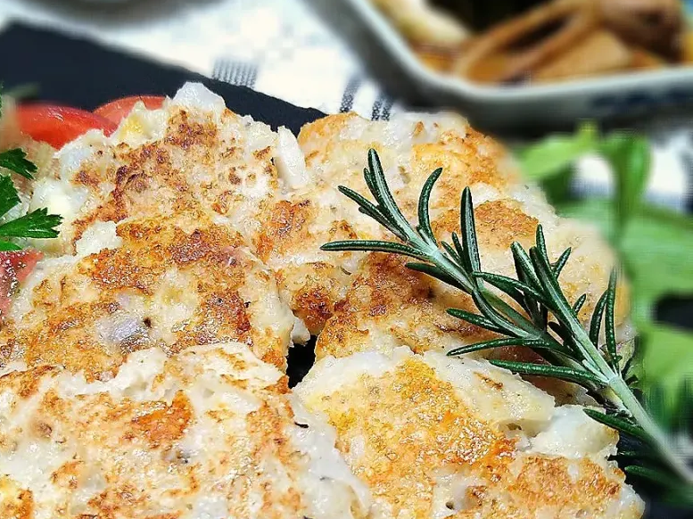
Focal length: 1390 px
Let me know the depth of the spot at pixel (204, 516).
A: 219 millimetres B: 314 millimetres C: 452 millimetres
A
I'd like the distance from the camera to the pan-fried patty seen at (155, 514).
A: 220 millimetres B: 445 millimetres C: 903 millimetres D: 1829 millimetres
A
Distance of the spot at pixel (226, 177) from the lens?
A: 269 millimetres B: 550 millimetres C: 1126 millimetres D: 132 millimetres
A
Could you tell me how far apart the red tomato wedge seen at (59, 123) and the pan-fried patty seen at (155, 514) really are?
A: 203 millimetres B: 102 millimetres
B
